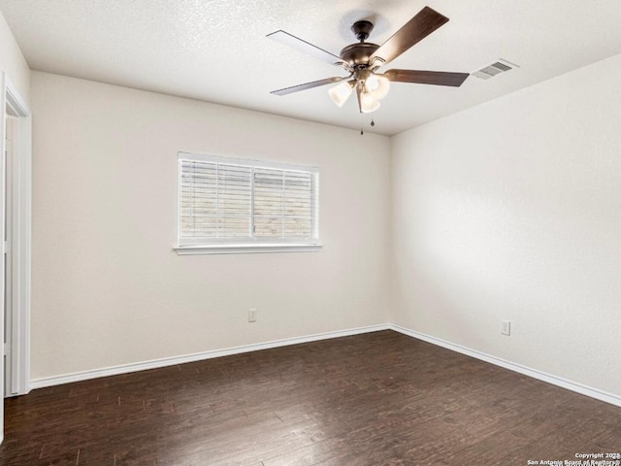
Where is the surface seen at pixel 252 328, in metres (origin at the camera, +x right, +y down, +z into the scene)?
(-0.59, 0.98, 3.78)

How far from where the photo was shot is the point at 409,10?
6.77 ft

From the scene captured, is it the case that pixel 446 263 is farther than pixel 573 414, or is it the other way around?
pixel 446 263

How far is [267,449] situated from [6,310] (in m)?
2.13

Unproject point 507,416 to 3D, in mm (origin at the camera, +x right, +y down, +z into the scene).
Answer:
(1309, 1213, 2438)

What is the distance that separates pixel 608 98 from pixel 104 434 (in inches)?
159

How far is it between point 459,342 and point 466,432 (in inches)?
66.0

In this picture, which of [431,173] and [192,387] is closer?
[192,387]

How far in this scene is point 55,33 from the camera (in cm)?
233

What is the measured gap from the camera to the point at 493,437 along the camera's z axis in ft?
7.16

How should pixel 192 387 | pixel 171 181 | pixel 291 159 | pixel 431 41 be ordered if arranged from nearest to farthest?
pixel 431 41 → pixel 192 387 → pixel 171 181 → pixel 291 159

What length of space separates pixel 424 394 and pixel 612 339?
1391 millimetres

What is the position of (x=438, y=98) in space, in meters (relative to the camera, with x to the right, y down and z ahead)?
(1.18, -1.24, 3.39)

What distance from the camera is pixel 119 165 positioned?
3.17 meters

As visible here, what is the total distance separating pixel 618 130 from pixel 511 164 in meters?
0.79

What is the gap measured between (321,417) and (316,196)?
2.42 meters

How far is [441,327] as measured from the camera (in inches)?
157

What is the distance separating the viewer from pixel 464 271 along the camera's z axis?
148 inches

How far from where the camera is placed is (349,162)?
14.4 ft

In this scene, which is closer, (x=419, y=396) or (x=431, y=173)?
(x=419, y=396)

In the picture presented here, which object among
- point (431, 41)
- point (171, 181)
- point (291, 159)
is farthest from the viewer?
point (291, 159)

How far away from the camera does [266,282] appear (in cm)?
386

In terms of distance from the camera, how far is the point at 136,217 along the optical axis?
10.6ft
